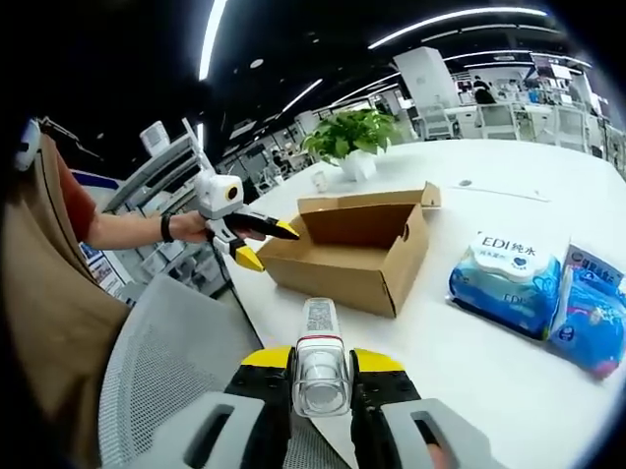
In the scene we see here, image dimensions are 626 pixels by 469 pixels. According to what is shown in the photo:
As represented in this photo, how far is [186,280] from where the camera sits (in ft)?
7.171

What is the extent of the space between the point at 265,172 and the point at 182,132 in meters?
2.838

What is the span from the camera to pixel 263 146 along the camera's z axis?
5791mm

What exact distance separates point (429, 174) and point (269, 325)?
634 mm

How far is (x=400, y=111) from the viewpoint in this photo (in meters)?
4.713

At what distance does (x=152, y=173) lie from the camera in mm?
2068

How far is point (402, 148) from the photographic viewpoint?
1.060 meters

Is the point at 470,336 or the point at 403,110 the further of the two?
the point at 403,110

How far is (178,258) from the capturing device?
2.007 meters

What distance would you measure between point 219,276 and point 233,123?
412.9cm

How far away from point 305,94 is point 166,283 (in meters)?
6.056

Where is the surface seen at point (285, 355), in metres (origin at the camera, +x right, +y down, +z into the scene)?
(-0.014, 0.057, 0.087)

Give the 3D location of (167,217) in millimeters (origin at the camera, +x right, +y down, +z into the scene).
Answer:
(-282, -39, 332)

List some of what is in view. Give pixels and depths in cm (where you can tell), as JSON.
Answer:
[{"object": "box", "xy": [351, 250], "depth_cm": 42.3}, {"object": "grey mesh chair", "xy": [174, 363]}, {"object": "potted plant", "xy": [356, 137], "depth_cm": 70.4}]

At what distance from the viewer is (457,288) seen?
20.1 centimetres

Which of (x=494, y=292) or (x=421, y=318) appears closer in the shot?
(x=494, y=292)

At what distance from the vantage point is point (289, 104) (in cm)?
500.6

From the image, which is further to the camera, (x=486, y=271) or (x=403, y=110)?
(x=403, y=110)
